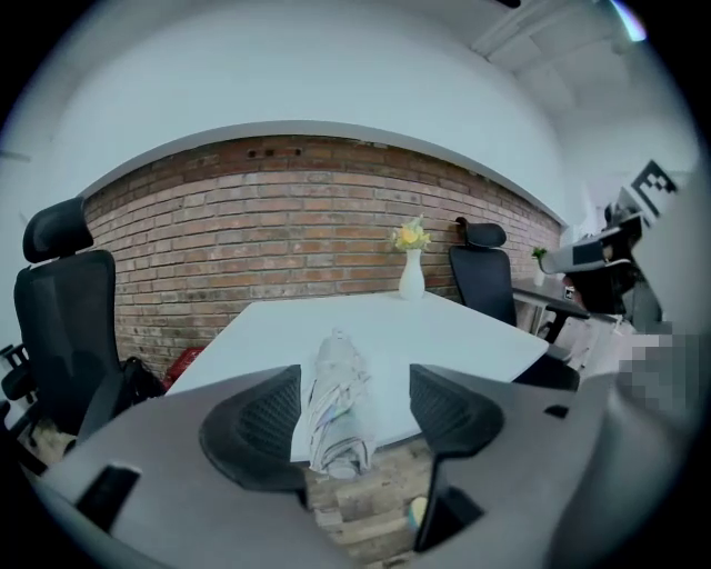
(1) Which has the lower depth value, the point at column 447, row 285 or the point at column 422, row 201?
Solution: The point at column 422, row 201.
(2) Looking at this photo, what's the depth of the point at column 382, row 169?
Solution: 0.680 metres.
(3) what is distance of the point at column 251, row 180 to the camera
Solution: 0.562 metres.
